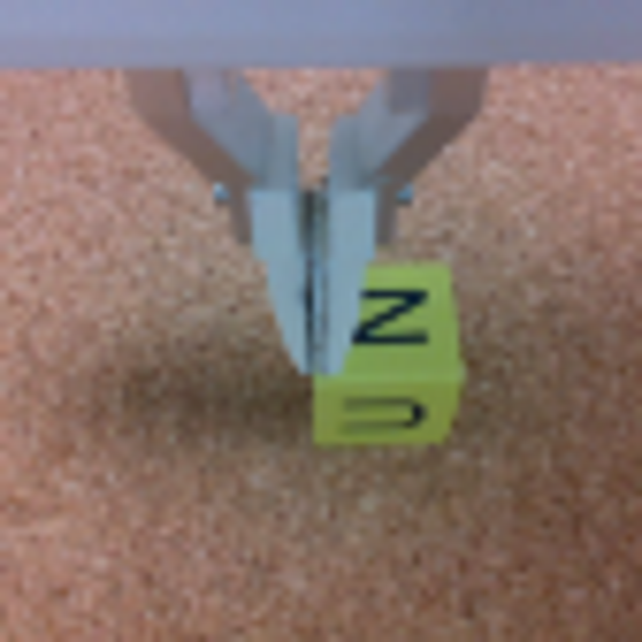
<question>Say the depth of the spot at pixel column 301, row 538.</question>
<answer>Roughly 0.197 metres</answer>
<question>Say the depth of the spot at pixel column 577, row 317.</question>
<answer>Roughly 0.231 metres</answer>
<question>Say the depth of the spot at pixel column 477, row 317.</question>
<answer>Roughly 0.231 metres</answer>
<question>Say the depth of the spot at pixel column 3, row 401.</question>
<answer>Roughly 0.220 metres</answer>
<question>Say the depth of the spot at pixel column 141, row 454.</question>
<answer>Roughly 0.210 metres</answer>
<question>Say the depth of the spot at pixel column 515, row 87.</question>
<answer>Roughly 0.284 metres</answer>
